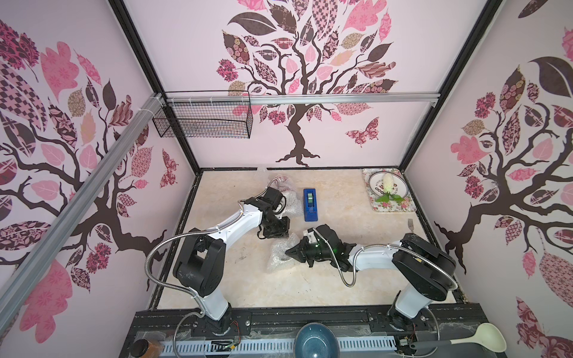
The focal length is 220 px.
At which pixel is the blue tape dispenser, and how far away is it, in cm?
(311, 206), 100.1 cm
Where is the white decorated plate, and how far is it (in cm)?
(400, 187), 113.1 cm
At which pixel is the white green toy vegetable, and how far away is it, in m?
(388, 178), 1.126 m
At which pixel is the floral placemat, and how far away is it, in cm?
(389, 191), 108.7 cm
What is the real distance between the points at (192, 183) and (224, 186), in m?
0.220
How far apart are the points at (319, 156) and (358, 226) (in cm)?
45.9
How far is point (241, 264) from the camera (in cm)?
88.8
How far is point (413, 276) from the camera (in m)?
0.464
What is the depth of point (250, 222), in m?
0.598
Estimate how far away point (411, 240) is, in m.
0.505
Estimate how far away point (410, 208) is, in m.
1.056
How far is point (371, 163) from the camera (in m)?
1.265
